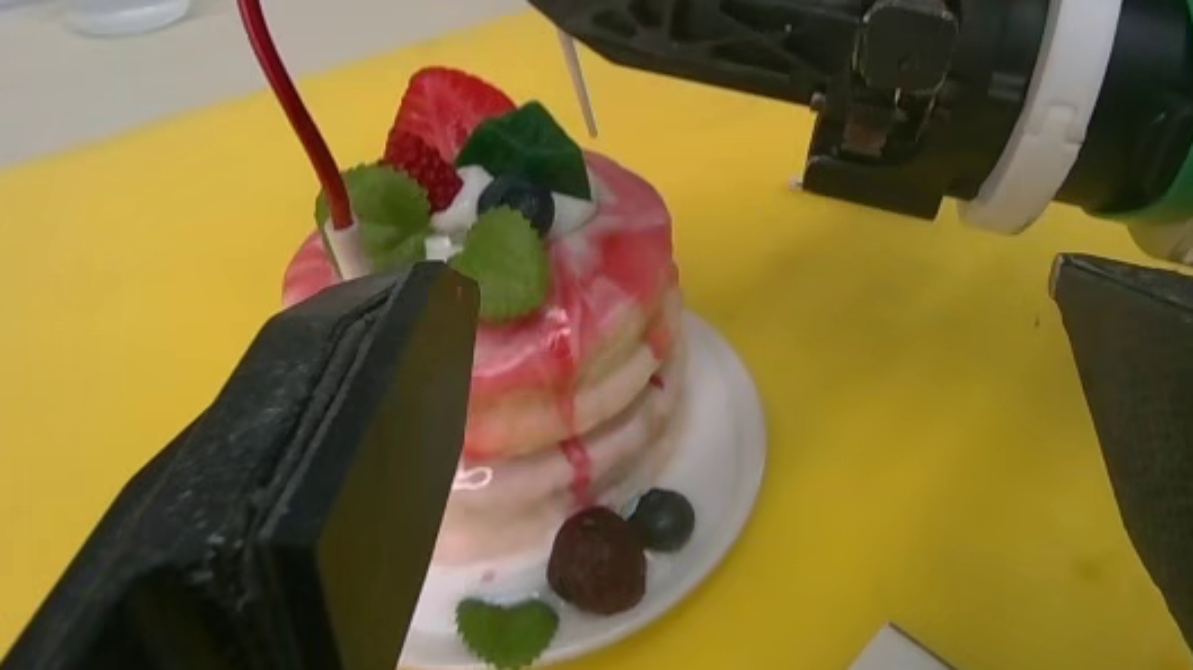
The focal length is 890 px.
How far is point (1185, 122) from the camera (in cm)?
14.8
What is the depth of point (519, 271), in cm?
16.1
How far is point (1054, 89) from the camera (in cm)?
15.1
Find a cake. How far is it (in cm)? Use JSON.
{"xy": [573, 422], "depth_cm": 17.3}
